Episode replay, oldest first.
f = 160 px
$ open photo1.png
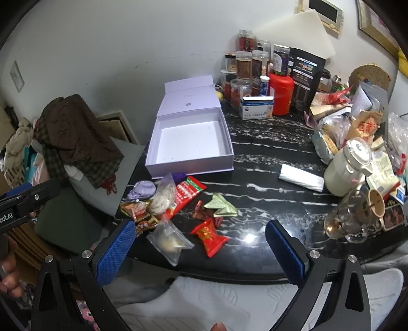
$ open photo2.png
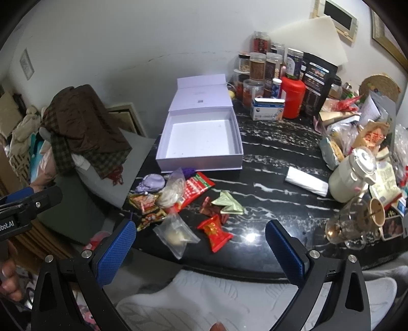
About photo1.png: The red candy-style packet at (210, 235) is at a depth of 11 in.
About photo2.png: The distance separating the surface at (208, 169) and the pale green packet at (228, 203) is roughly 5 in.
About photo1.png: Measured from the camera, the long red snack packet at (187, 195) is 15 in away.
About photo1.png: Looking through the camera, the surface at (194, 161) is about 15 in away.
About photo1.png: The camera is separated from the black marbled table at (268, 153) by 17 in.
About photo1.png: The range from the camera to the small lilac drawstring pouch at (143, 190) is 14 in.
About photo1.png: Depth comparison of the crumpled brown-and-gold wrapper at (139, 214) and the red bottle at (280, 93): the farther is the red bottle.
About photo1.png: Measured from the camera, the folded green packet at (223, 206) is 12 in away.
